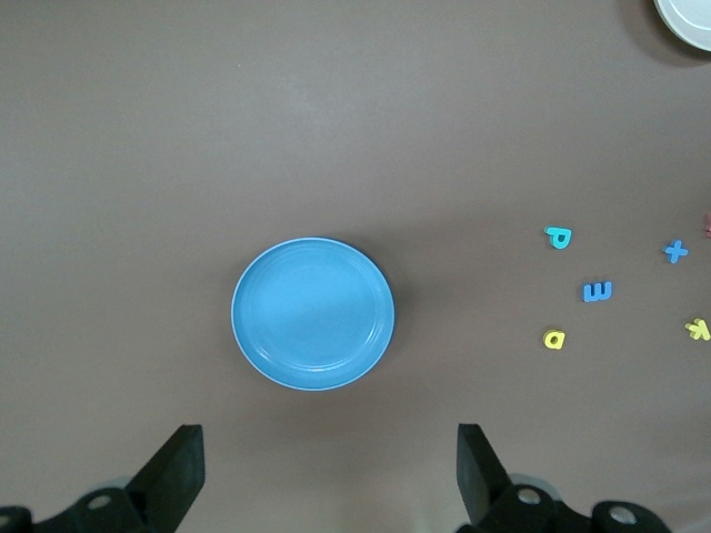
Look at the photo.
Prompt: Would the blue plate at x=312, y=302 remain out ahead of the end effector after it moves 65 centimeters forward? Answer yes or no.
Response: no

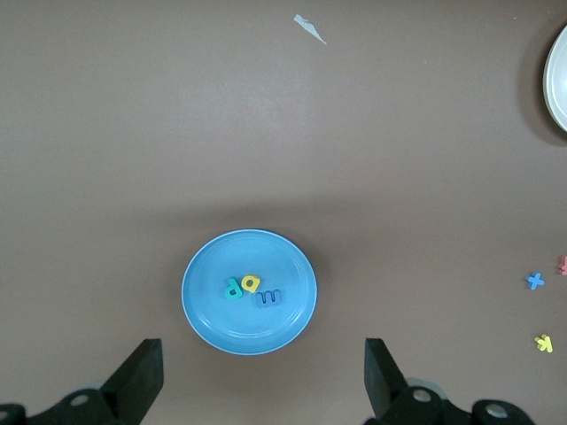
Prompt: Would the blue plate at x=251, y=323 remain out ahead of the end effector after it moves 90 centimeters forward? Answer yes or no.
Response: no

